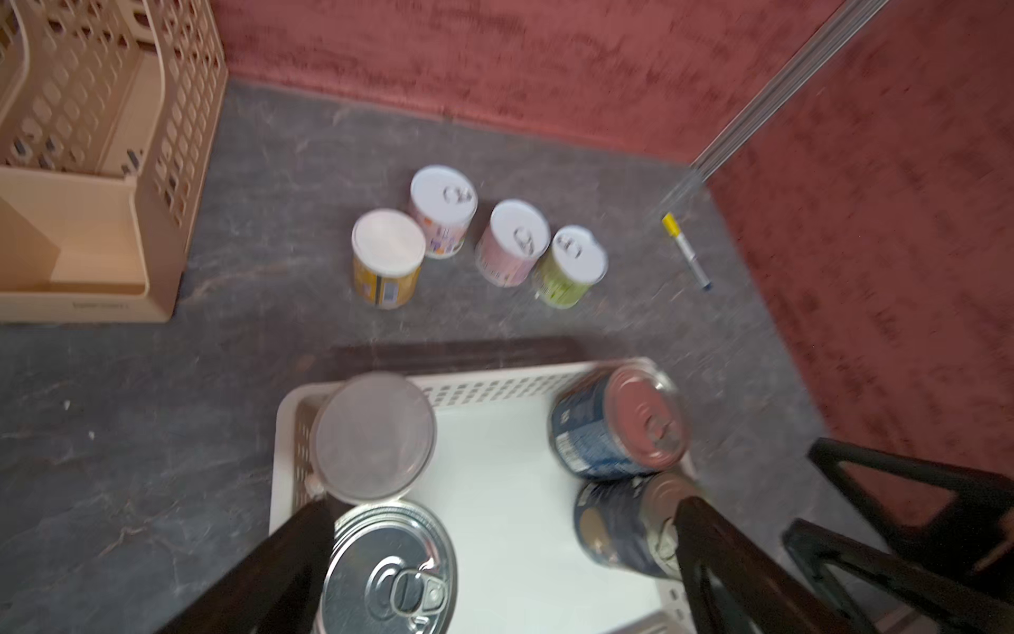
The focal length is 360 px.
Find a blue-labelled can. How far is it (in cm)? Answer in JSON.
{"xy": [618, 430], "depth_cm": 29.1}
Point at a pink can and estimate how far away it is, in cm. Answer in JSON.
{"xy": [515, 239], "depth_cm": 41.0}
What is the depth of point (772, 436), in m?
0.505
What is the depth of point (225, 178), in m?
0.382
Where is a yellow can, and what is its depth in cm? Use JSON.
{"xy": [388, 241], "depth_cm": 33.3}
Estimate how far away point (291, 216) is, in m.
0.390
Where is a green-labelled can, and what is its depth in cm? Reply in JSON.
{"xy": [572, 267], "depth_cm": 42.2}
